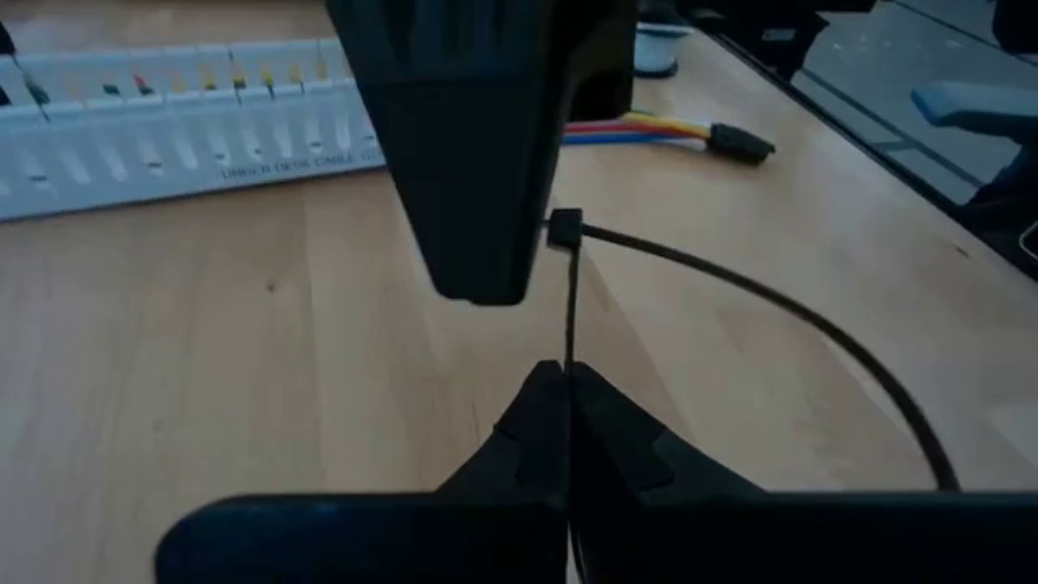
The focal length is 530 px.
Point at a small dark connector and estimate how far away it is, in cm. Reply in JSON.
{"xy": [733, 143], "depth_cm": 33.5}
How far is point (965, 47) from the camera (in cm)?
318.4
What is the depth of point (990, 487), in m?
0.19
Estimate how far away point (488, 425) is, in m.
0.19
